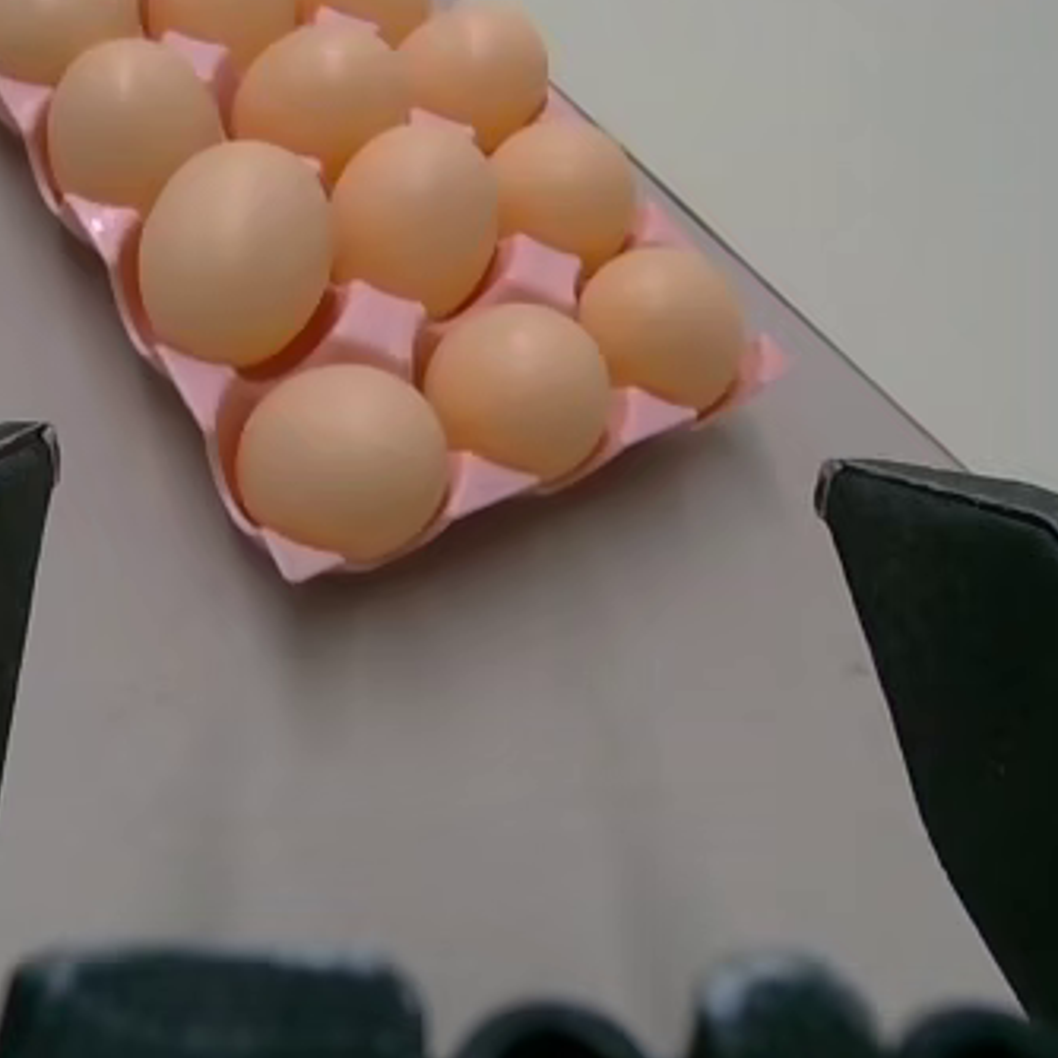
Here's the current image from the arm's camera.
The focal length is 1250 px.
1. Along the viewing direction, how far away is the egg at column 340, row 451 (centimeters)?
24.2
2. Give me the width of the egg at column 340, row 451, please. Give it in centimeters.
4.2
